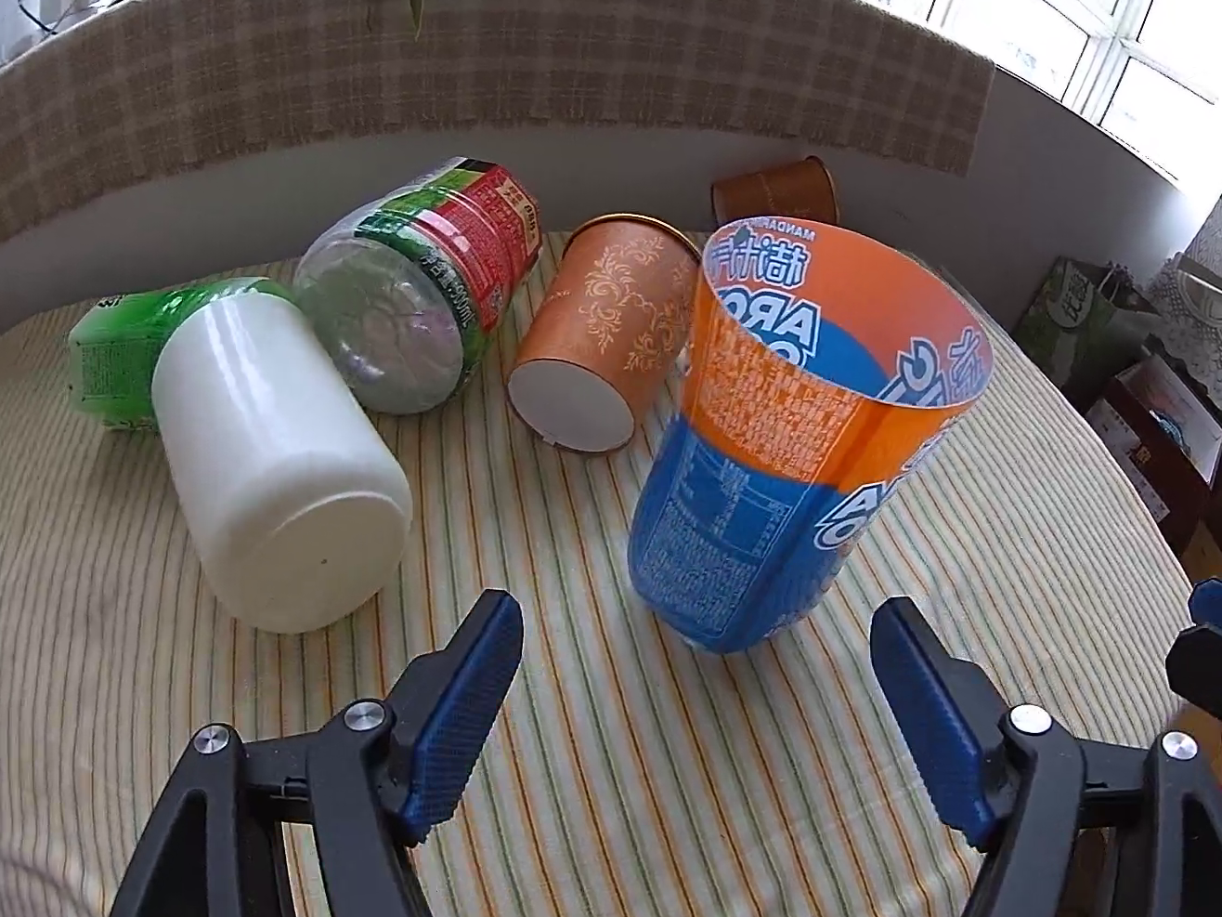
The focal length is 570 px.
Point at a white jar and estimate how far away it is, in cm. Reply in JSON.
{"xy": [294, 497], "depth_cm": 11.6}
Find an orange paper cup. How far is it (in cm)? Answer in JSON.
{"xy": [608, 329], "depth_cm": 19.8}
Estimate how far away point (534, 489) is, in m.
0.213
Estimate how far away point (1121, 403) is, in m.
0.545
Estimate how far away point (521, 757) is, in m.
0.148
